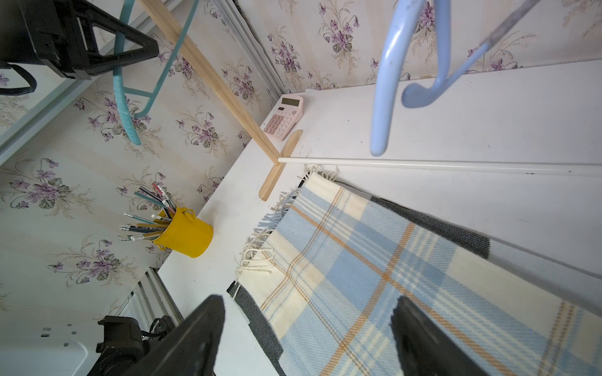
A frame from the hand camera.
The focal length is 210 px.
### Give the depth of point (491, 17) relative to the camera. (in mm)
386

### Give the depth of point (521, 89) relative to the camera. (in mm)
368

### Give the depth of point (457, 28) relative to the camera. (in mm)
425

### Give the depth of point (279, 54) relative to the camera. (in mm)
724

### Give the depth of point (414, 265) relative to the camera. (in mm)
278

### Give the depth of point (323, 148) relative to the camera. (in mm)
534

